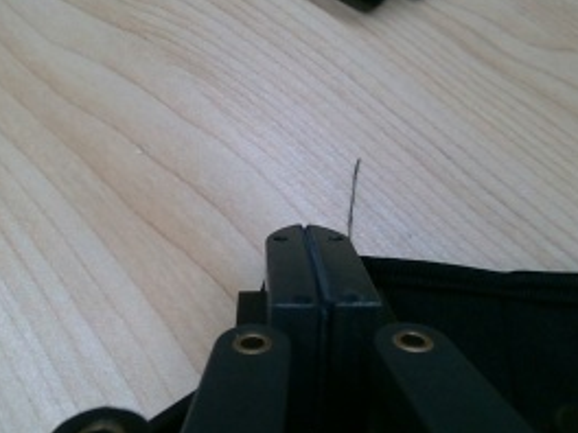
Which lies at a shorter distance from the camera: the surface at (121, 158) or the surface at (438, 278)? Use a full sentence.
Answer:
In the depth comparison of the surface at (121, 158) and the surface at (438, 278), the closer one is the surface at (438, 278).
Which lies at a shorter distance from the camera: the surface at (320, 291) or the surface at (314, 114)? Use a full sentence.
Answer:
In the depth comparison of the surface at (320, 291) and the surface at (314, 114), the closer one is the surface at (320, 291).
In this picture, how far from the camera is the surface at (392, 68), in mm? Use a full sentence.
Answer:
The camera's distance to the surface at (392, 68) comes out to 150 mm.
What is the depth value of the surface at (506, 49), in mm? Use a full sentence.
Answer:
The surface at (506, 49) lies at roughly 153 mm from the camera.
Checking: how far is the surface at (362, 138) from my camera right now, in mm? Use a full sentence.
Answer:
Seen from the camera, the surface at (362, 138) lies at a depth of 138 mm.
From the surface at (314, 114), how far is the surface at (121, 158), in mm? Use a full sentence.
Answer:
The 3D distance between the surface at (314, 114) and the surface at (121, 158) comes to 58 mm.
